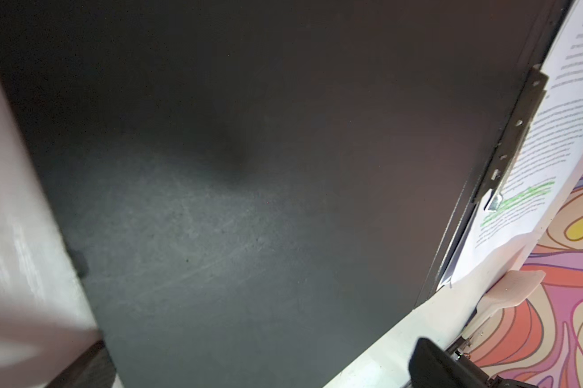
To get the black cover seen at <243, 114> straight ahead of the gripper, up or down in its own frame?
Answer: up
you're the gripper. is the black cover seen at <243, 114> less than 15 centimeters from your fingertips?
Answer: yes
